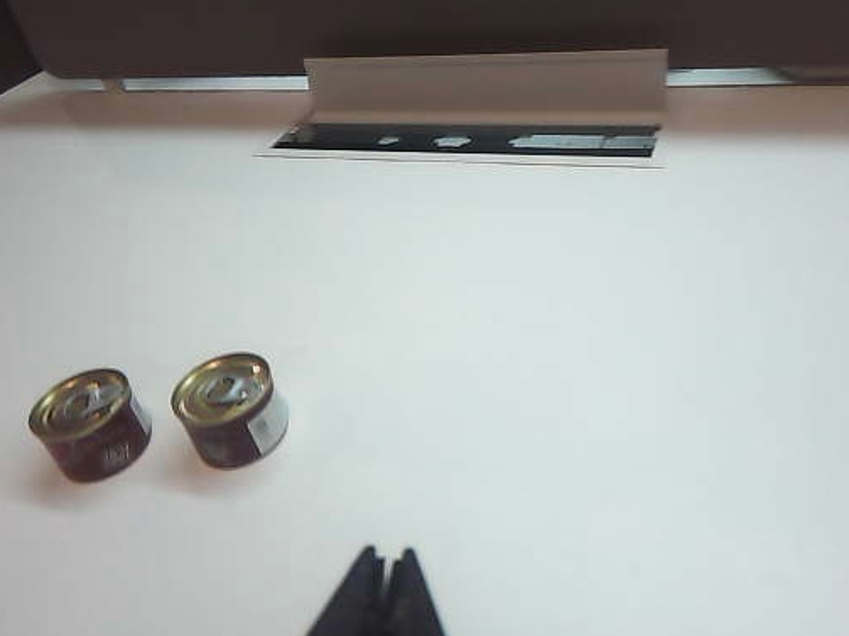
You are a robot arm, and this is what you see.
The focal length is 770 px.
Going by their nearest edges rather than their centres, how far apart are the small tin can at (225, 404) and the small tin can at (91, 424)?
2.4 centimeters
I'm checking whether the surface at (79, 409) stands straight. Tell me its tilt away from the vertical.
89°
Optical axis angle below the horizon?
37°
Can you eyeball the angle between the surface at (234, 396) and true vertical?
89°
